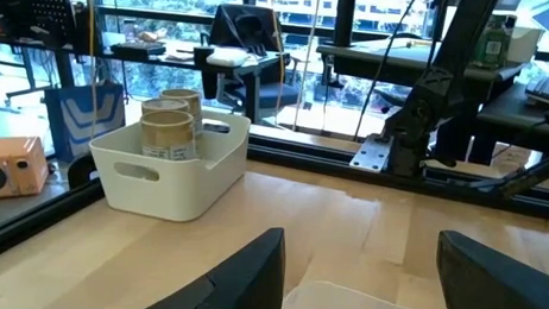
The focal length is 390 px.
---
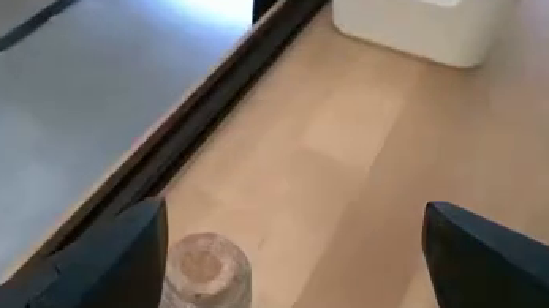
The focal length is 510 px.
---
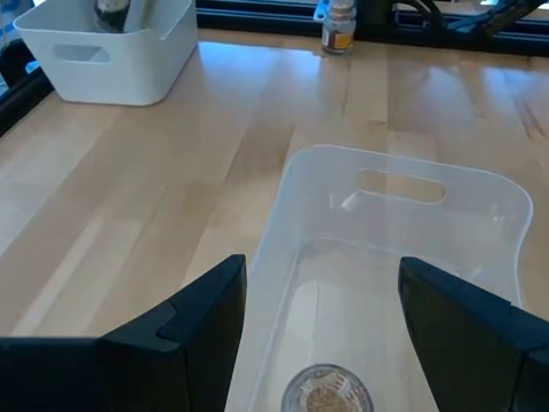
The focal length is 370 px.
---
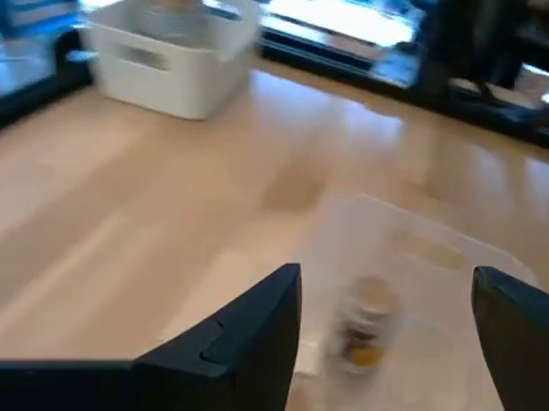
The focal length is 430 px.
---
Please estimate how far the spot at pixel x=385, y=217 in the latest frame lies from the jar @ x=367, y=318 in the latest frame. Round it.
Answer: 0.17 meters
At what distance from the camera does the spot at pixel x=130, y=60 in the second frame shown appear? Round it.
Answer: 1.72 meters
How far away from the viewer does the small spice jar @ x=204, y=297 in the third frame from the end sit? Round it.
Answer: 0.21 meters
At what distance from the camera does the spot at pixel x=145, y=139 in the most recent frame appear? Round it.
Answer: 0.45 meters
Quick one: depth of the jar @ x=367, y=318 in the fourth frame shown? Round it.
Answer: 0.24 meters
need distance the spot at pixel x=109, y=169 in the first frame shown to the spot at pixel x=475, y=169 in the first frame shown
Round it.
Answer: 0.56 meters
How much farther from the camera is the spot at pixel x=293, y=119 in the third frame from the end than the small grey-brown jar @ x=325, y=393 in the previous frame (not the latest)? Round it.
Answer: 0.20 meters
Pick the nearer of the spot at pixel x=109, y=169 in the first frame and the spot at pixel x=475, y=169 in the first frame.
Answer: The spot at pixel x=109, y=169 in the first frame
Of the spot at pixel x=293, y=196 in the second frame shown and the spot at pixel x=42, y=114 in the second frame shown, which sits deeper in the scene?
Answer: The spot at pixel x=42, y=114 in the second frame shown
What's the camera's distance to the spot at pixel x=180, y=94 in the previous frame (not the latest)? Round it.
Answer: 0.43 meters
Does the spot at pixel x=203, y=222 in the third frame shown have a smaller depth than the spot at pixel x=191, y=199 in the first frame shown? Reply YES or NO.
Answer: YES
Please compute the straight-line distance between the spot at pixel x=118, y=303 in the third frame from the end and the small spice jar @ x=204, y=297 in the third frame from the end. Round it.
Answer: 0.14 meters
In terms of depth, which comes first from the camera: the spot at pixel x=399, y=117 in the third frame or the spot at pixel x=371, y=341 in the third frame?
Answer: The spot at pixel x=371, y=341 in the third frame
